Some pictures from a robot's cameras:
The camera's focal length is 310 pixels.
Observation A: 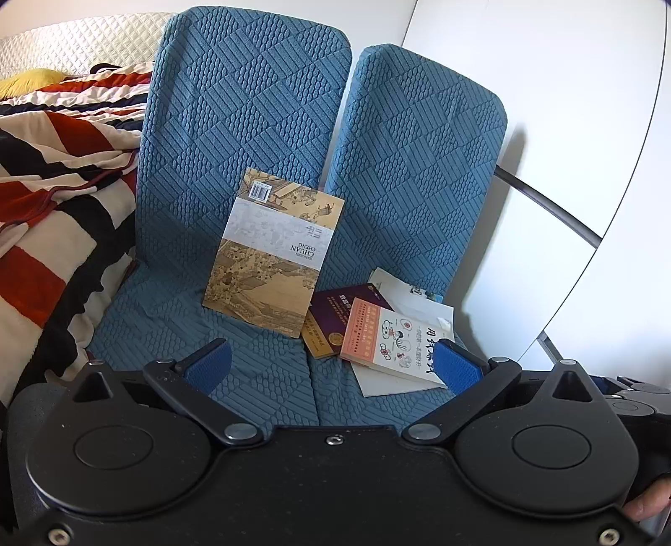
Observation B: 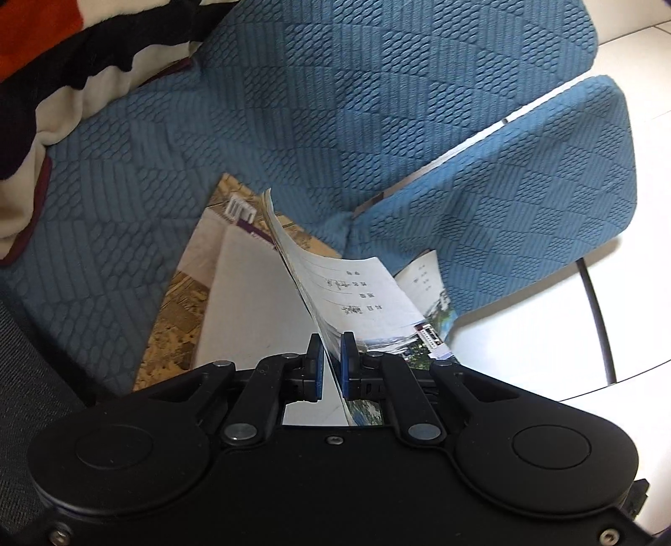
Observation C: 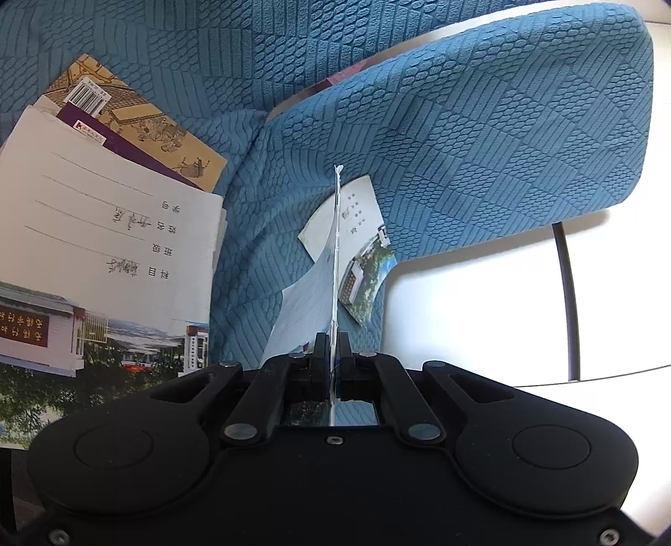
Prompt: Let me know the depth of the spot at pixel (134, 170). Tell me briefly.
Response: Depth: 17.8 cm.

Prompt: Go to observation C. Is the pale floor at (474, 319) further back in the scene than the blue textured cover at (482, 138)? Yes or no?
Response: yes

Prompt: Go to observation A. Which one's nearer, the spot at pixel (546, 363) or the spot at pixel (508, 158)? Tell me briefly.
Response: That's the spot at pixel (546, 363).

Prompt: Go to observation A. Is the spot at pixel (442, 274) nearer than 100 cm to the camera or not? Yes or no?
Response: yes

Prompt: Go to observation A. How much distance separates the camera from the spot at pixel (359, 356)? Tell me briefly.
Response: Around 53.1 cm.

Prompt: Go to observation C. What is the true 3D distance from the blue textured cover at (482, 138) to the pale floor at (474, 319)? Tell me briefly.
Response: Somewhere around 35.4 cm.

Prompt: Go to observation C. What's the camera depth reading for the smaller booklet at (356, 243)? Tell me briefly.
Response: About 49.3 cm from the camera.

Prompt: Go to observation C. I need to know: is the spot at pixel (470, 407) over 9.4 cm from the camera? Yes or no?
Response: no

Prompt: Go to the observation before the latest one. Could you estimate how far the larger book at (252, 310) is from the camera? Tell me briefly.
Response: 25.2 cm.

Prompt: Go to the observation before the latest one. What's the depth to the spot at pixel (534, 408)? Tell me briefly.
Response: 6.2 cm or so.

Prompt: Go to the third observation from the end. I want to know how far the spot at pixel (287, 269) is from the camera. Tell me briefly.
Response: Looks like 57.3 cm.

